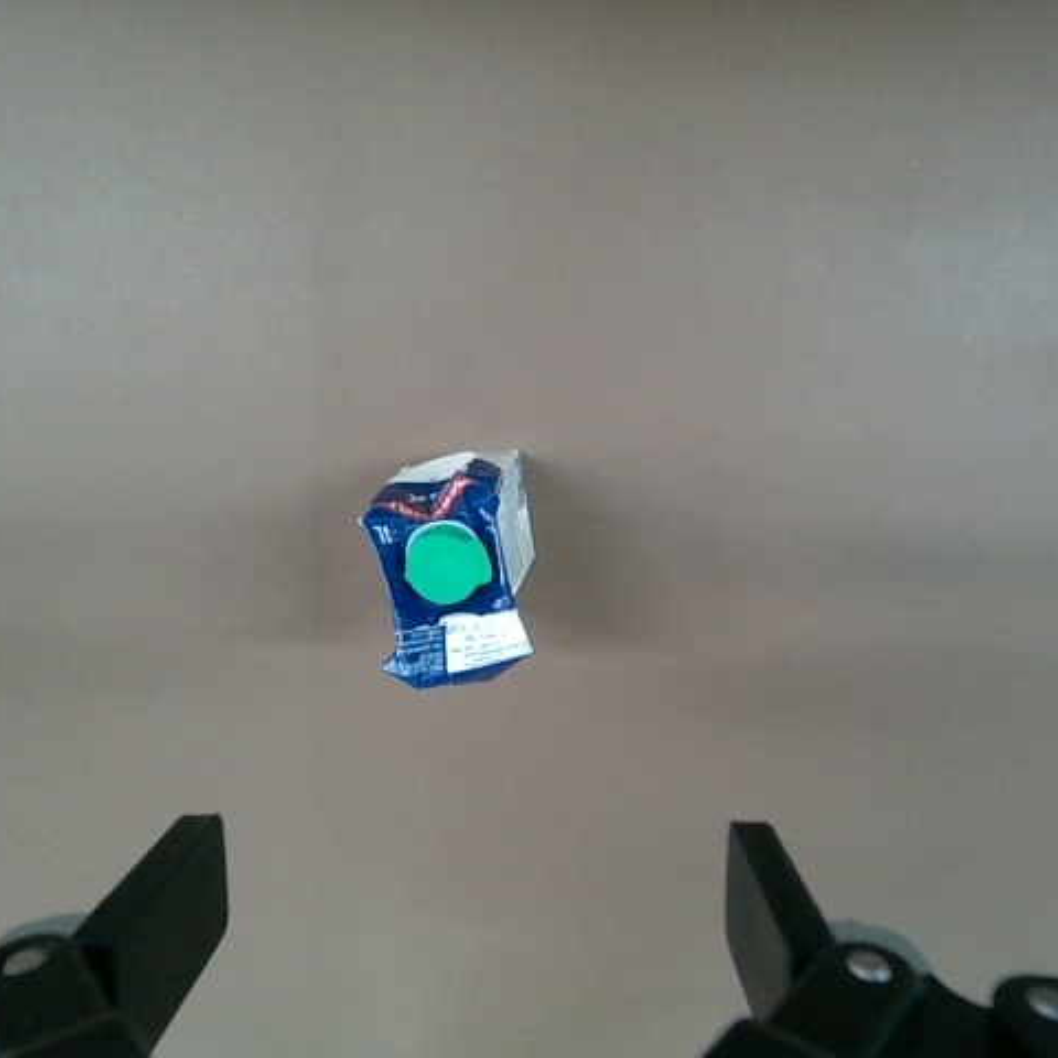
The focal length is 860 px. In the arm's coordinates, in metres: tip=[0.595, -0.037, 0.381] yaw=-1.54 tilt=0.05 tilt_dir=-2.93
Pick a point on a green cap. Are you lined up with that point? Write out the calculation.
Green cap: pixel (450, 563)
Where the gripper would land: (506, 606)
Error right in the image ≈ -0.022 m
Error up in the image ≈ 0.019 m
Image right, in the arm's axes = (cos(yaw), sin(yaw)) = (cos(-1.54), sin(-1.54)) = (0.031, -1.000)
Image up, in the arm's axes = (-sin(yaw), cos(yaw)) = (1.000, 0.031)
Move = error right * image right + error up * image up = -0.022 * (0.031, -1.000) + 0.019 * (1.000, 0.031) = (0.018, 0.023) m
Goal = tip + move = (0.595, -0.037) + (0.018, 0.023) = (0.613, -0.014) m
Distance to move = sqrt(0.018^2 + 0.023^2) = 0.029 m
Lined up (within 0.02 m)? 0.029 >= 0.02, so no
